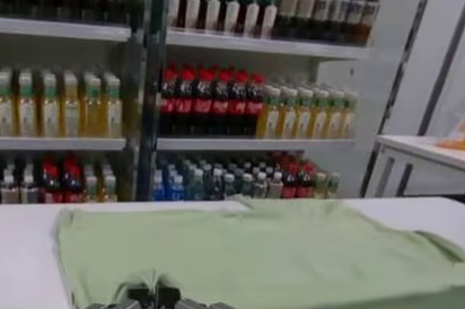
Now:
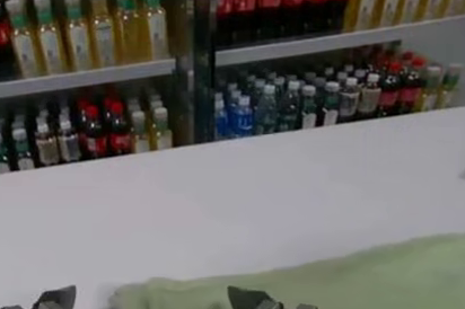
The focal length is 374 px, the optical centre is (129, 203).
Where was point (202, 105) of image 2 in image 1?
[144, 178]
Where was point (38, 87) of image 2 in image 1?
[10, 145]
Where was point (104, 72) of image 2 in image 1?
[67, 141]
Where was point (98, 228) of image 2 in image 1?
[54, 240]
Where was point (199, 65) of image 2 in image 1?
[144, 147]
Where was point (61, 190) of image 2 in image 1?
[31, 217]
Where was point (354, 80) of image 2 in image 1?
[264, 175]
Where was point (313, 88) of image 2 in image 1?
[232, 176]
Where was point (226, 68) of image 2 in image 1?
[167, 151]
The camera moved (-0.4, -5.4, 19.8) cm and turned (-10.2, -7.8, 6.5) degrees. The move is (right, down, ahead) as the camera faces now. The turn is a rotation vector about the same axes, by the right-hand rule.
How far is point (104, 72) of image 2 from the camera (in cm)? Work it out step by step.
Match in image 1: (67, 141)
Lens distortion: small
Corrected for the turn = (67, 141) rotated by (10.2, 7.8, -6.5) degrees = (106, 76)
Parallax in y = 76 - 72 = 4 px, too small to triangulate
Estimated depth ≈ 102.0 cm
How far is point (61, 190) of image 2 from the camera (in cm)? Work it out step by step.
Match in image 1: (31, 217)
Lens distortion: small
Corrected for the turn = (31, 217) rotated by (10.2, 7.8, -6.5) degrees = (82, 159)
Parallax in y = 159 - 190 = -31 px
Pixels from centre = 159 - 203 = -44 px
Depth = (focal length * move down - pixels from centre * move ahead) / parallax = (374 * (-5.4) - (-44) * 19.8) / (-31) = (-2019.6 - (-871.2)) / (-31) = -1148.4 / (-31) = 37.0 cm
